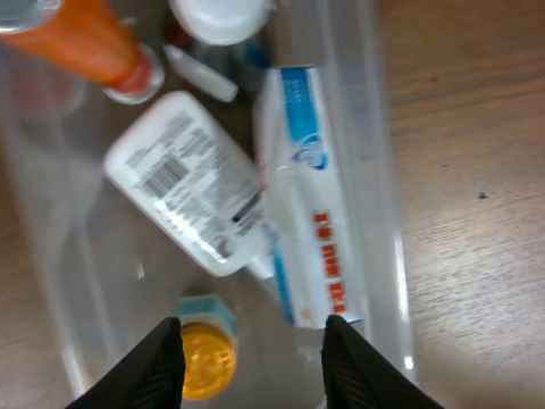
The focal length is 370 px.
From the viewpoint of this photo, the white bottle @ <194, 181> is 0.193 metres away.
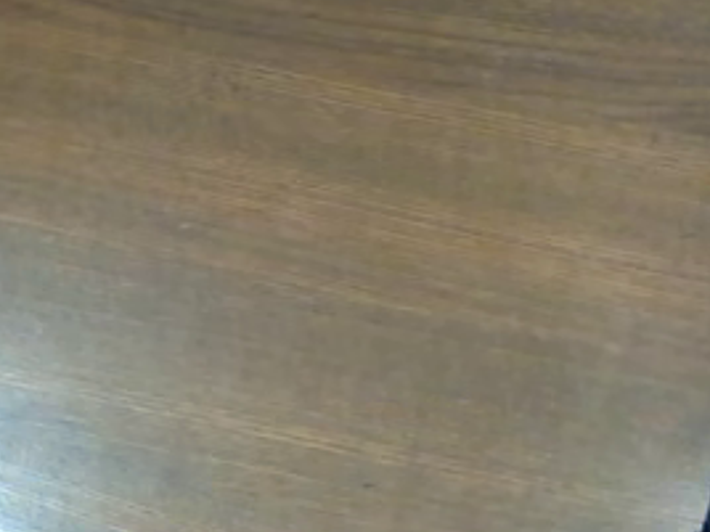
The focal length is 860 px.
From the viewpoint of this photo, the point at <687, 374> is 0.387 metres away.
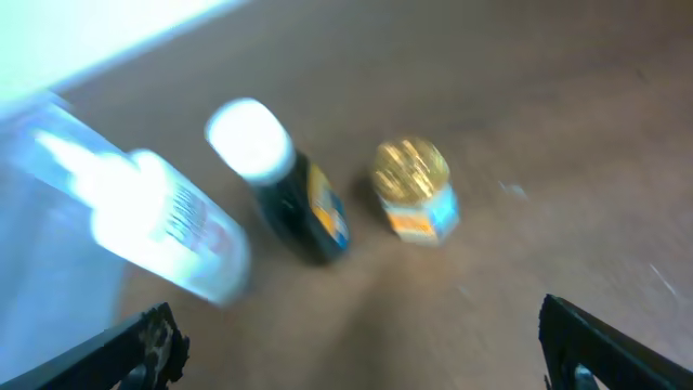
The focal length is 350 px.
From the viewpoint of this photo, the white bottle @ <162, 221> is 0.180 metres away.
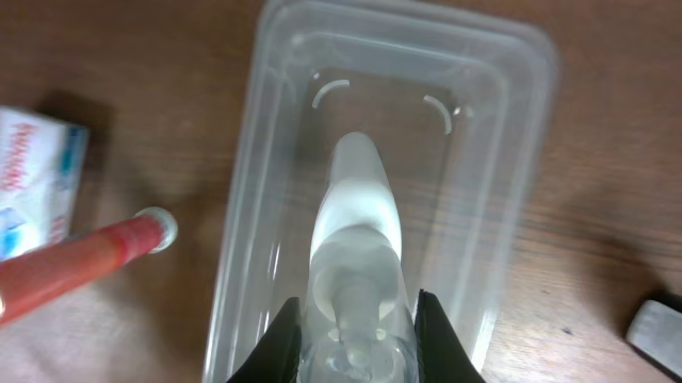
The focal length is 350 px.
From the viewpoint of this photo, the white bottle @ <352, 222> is 0.105 metres away.
